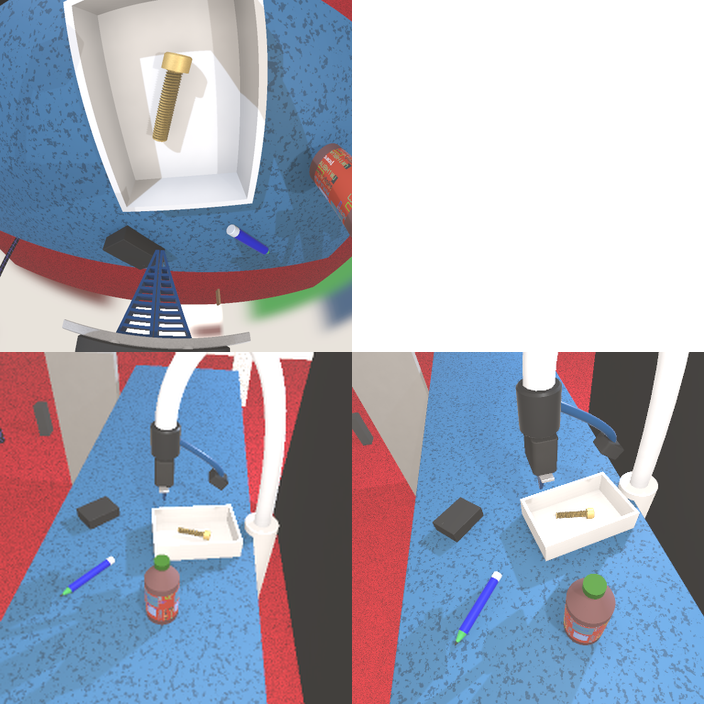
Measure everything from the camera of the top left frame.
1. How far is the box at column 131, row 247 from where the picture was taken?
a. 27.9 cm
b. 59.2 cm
a
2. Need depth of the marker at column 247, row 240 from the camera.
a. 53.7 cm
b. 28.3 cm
b
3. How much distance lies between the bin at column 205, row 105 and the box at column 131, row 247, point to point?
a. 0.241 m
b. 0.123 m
a
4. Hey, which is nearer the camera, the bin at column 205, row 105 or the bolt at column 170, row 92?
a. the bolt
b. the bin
a
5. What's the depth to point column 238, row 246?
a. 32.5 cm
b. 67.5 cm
a
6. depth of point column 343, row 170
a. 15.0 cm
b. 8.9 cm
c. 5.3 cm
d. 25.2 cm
a
